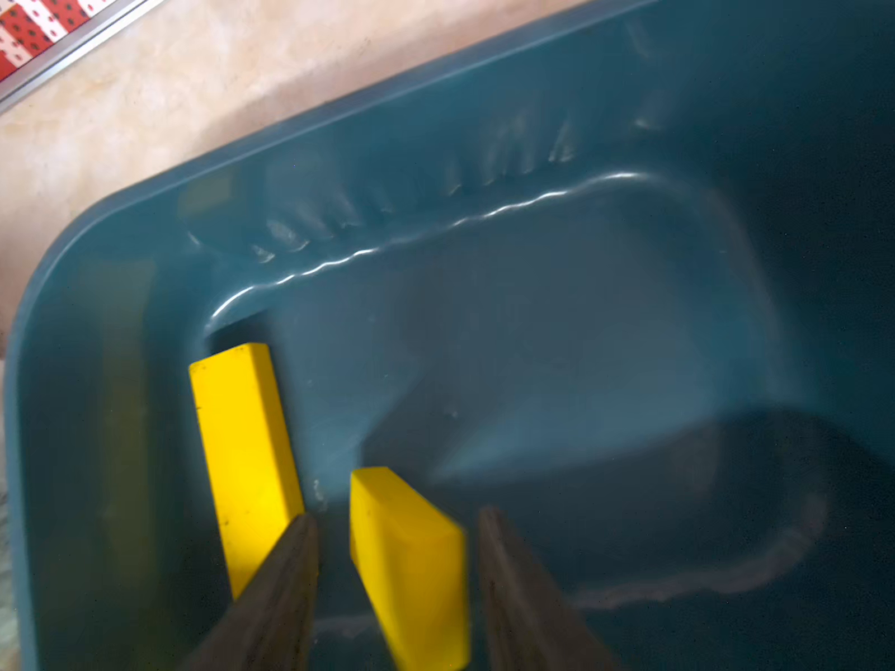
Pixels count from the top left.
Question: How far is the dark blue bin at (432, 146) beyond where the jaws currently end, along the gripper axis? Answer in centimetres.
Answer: 6.5

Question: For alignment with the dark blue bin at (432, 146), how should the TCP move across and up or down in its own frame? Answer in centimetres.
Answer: right by 1.1, up by 8.3

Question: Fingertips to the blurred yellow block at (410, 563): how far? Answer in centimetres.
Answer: 1.2

